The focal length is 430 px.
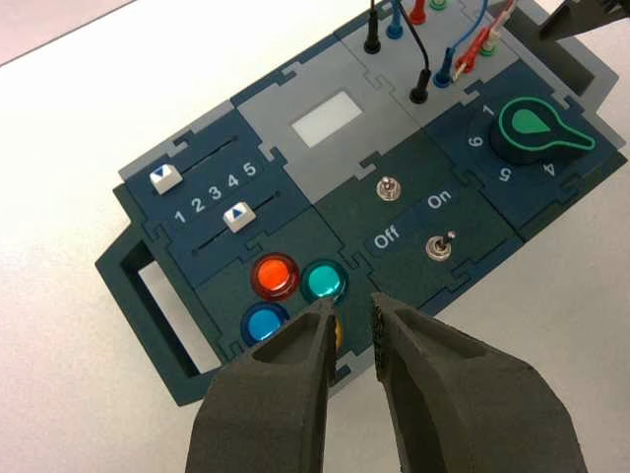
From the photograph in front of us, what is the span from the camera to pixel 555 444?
2.68 inches

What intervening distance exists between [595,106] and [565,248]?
124 mm

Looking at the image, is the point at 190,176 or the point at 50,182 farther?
the point at 50,182

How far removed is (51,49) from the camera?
437 mm

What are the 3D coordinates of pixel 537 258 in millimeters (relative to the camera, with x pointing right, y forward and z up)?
(196, 369, -20)

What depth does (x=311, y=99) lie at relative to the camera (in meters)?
0.334

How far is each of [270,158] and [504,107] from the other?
0.171 m

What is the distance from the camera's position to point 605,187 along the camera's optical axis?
383mm

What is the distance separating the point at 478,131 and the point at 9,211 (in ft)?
1.354

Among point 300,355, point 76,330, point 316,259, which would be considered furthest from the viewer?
point 76,330

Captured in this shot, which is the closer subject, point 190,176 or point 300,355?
point 300,355

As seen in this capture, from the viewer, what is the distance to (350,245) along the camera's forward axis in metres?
0.299

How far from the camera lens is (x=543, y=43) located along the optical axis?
13.02 inches

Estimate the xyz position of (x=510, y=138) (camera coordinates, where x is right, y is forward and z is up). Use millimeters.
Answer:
(133, 287, 67)

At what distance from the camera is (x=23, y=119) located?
41.8cm

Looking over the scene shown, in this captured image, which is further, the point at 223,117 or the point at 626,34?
the point at 626,34

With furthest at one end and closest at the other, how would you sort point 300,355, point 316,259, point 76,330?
point 76,330 > point 316,259 > point 300,355

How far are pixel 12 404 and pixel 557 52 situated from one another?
0.524 m

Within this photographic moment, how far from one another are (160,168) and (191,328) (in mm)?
120

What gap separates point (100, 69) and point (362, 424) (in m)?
0.414

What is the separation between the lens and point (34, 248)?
1.250ft

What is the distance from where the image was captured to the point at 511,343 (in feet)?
1.154

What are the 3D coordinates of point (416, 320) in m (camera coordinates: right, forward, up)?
(0.027, 0.110, -0.022)
